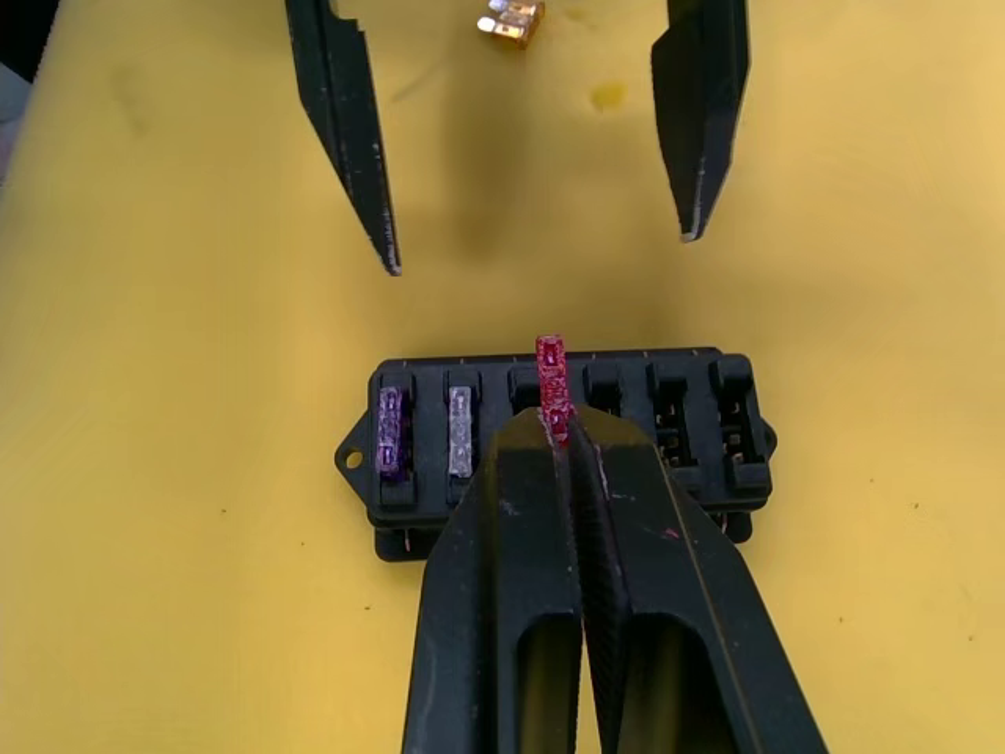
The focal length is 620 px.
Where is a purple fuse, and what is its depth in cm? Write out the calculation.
Location: (393, 396)
Endpoints: (391, 387), (391, 478)
Apparent size = 478 - 387 = 91 px
True size: about 2.0 cm
Depth = focal length * true size / apparent size = 620 * 2.0 / 91 = 13.6 cm
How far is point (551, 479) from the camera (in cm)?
7.2
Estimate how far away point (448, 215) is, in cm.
18.5
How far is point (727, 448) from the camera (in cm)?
14.3
